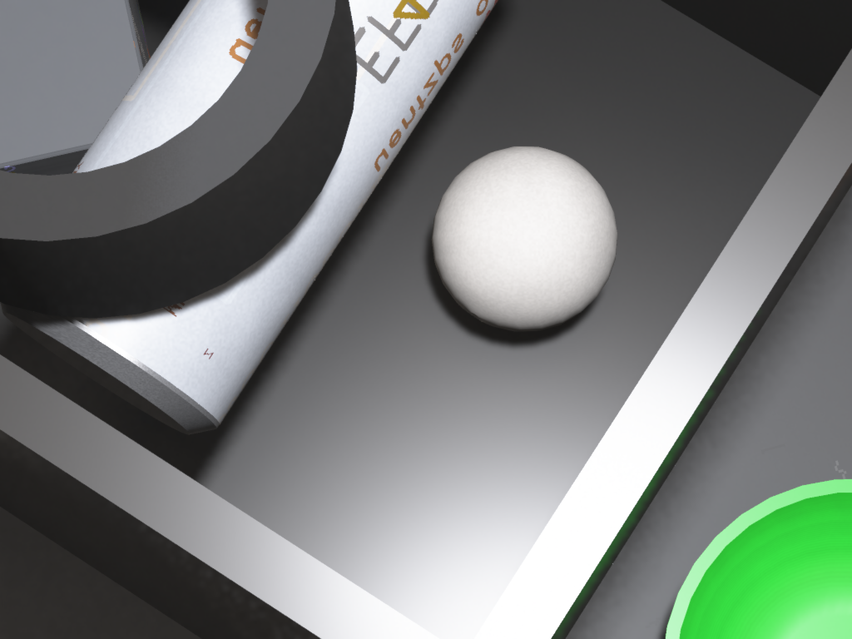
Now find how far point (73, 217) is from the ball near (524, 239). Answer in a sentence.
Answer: The distance from the ball near (524, 239) to point (73, 217) is 151 millimeters.
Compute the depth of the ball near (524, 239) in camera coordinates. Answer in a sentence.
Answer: Along the camera's viewing axis, the ball near (524, 239) is 559 millimeters out.
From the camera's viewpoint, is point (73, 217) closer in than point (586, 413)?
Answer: Yes.
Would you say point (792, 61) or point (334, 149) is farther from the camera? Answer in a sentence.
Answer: Of point (792, 61) and point (334, 149), the one farther from the camera is point (792, 61).
